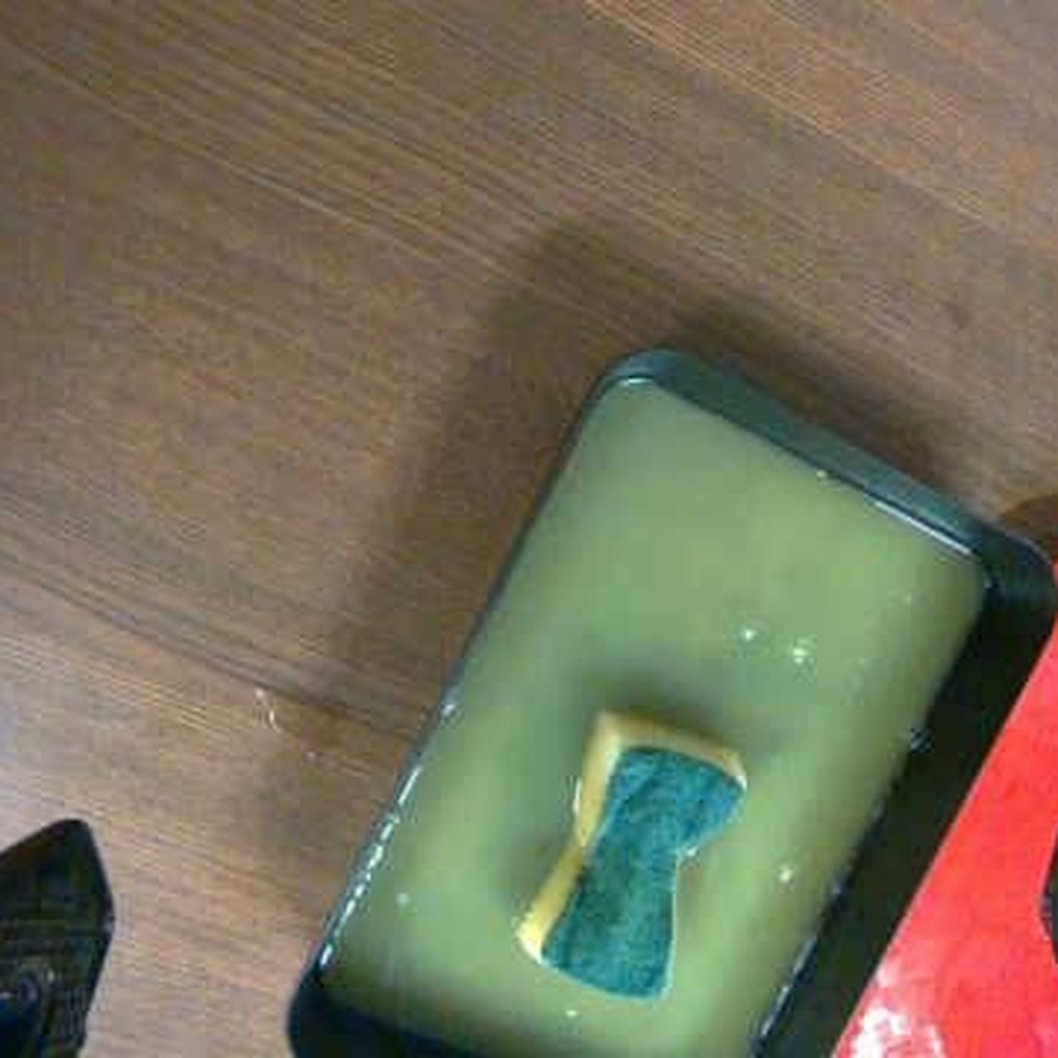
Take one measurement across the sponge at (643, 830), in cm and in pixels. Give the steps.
Actual size ~ 9.6 cm
Endpoints: (586, 985), (681, 729)
Size in pixels = sqrt((681 - 586)**2 + (985 - 729)**2) = 273 px
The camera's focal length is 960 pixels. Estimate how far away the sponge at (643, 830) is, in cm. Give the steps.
Depth = focal length * actual size / size in pixels = 960 * 9.6 / 273 = 33.8 cm
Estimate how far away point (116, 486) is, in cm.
32.1
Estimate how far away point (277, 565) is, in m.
0.33
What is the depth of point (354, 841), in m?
0.35
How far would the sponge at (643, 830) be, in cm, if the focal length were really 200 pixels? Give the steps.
Depth = focal length * actual size / size in pixels = 200 * 9.6 / 273 = 7.0 cm
